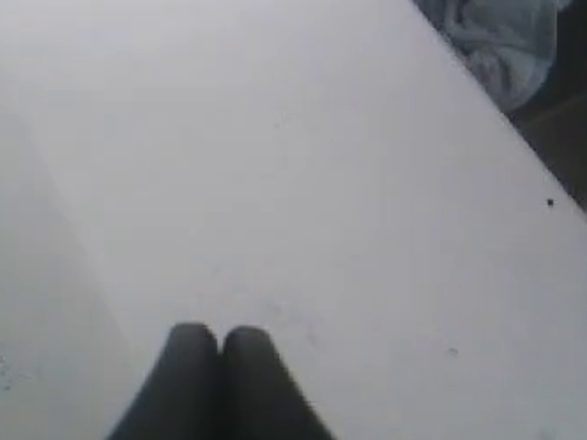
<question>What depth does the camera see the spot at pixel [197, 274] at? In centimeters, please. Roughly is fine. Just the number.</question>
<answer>31</answer>
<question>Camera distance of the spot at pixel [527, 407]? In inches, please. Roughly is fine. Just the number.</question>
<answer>11</answer>
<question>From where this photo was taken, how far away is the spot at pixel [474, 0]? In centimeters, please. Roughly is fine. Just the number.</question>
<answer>104</answer>
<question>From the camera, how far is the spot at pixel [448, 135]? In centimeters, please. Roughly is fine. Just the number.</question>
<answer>33</answer>
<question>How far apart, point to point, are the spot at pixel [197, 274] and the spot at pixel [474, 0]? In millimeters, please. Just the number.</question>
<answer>822</answer>
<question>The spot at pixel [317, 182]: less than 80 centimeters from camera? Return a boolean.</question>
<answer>True</answer>
